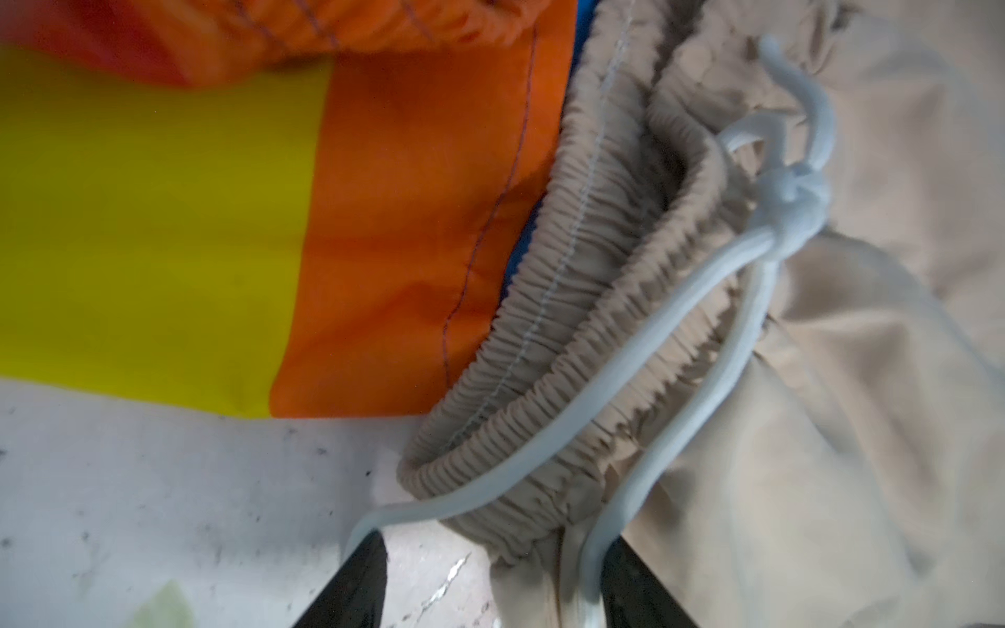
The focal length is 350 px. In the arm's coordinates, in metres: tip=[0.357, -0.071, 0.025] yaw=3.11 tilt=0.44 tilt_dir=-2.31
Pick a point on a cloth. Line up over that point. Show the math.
Cloth: at (259, 238)
Where the gripper would land: (487, 542)
Offset right in the image: about -0.046 m
Offset up in the image: about 0.072 m
Image right, in the arm's axes = (cos(yaw), sin(yaw)) = (cos(3.11), sin(3.11)) = (-1.000, 0.032)
Image up, in the arm's axes = (-sin(yaw), cos(yaw)) = (-0.032, -1.000)
Move = offset right * image right + offset up * image up = -0.046 * (-1.000, 0.032) + 0.072 * (-0.032, -1.000) = (0.044, -0.073) m
Goal = tip + move = (0.357, -0.071) + (0.044, -0.073) = (0.401, -0.144) m
Length of the move = sqrt(0.044^2 + (-0.073)^2) = 0.085 m
Lined up to begin with (within 0.02 m)? 0.085 >= 0.02, so no
